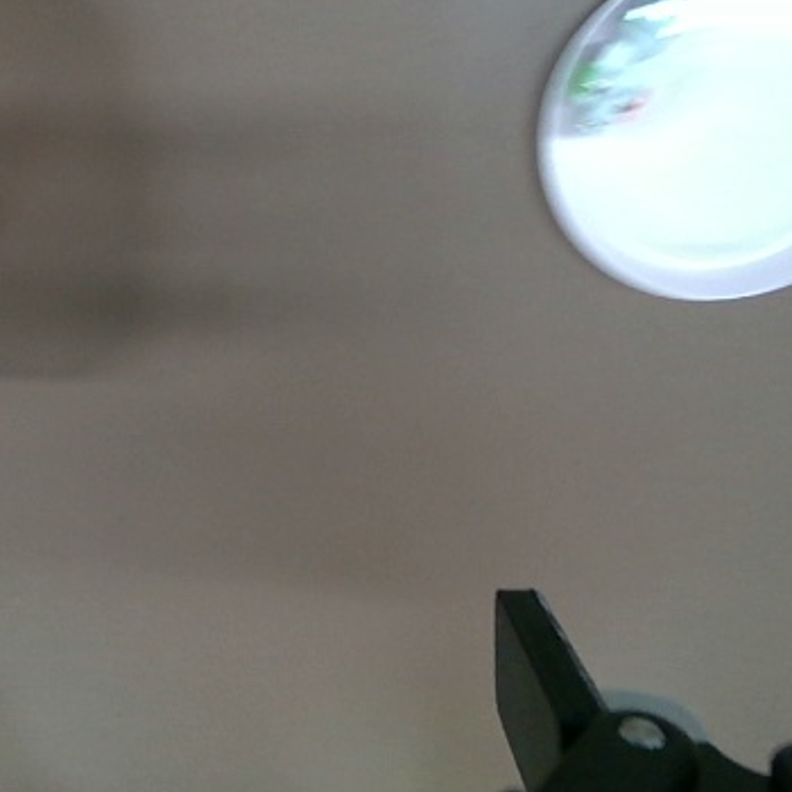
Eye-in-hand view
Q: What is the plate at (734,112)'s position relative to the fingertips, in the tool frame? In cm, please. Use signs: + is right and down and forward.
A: 25.2, -12.0, 32.1
